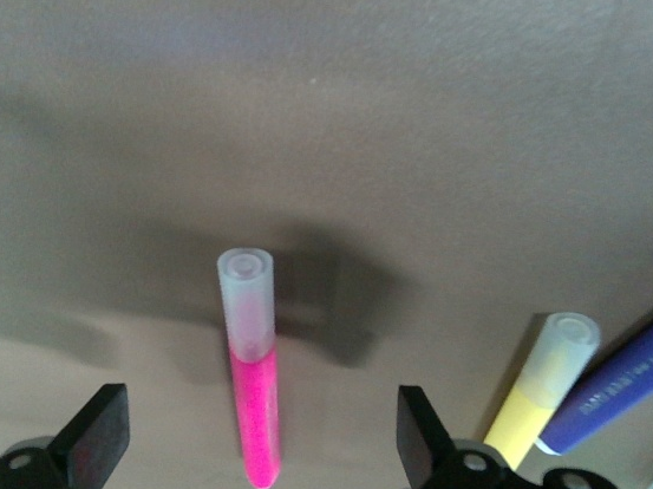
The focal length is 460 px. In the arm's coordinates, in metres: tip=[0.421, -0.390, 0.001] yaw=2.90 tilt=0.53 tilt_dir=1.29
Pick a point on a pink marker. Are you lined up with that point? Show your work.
Pink marker: at (250, 366)
Where the gripper would land: (262, 413)
Offset right in the picture ≈ -0.002 m
Offset up in the picture ≈ 0.029 m
Picture right, in the arm's axes = (cos(yaw), sin(yaw)) = (cos(2.90), sin(2.90)) = (-0.971, 0.239)
Picture up, in the arm's axes = (-sin(yaw), cos(yaw)) = (-0.239, -0.971)
Move = offset right * picture right + offset up * picture up = -0.002 * (-0.971, 0.239) + 0.029 * (-0.239, -0.971) = (-0.005, -0.029) m
Target = tip + move = (0.421, -0.390) + (-0.005, -0.029) = (0.416, -0.419) m
Distance to move = sqrt((-0.005)^2 + (-0.029)^2) = 0.029 m
Lined up (within 0.02 m)? 0.029 >= 0.02, so no
